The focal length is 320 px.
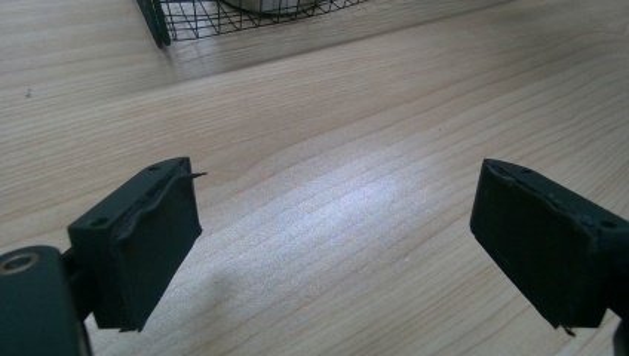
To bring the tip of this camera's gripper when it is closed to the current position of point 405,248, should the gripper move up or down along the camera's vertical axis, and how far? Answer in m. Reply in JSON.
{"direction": "down", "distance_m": 0.031}

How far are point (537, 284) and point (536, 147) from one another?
6.15 inches

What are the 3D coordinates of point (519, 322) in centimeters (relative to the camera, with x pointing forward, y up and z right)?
(14.1, -6.4, 9.1)

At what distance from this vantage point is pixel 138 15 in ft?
0.665

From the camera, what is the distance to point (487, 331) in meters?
0.137

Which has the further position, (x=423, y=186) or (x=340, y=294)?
(x=423, y=186)

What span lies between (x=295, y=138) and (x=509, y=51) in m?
0.190

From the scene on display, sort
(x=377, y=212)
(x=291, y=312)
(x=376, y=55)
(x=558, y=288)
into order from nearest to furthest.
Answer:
1. (x=558, y=288)
2. (x=291, y=312)
3. (x=377, y=212)
4. (x=376, y=55)

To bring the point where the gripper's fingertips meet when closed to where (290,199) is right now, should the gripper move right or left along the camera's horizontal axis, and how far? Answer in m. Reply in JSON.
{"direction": "left", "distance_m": 0.022}

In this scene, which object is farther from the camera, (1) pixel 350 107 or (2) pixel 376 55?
(2) pixel 376 55

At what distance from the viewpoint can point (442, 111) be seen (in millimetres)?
200

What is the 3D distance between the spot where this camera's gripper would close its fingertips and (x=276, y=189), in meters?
0.053

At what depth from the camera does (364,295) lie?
13.7 centimetres

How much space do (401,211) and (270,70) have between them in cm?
11.3

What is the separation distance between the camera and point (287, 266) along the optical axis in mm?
139

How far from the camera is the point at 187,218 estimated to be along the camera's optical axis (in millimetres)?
97

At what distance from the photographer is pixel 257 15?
217 millimetres

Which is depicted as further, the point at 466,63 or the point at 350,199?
the point at 466,63

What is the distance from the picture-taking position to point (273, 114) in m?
0.179

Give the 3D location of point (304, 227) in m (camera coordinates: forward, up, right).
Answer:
(0.149, -0.023, -0.005)

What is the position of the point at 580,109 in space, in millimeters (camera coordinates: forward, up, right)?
(222, 48, 185)

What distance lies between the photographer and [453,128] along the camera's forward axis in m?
0.194

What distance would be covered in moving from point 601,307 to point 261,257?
0.110m

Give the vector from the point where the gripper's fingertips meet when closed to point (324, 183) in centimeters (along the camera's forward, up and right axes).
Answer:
(5.0, -0.1, -0.5)

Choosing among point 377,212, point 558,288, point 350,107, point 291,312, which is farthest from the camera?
point 350,107
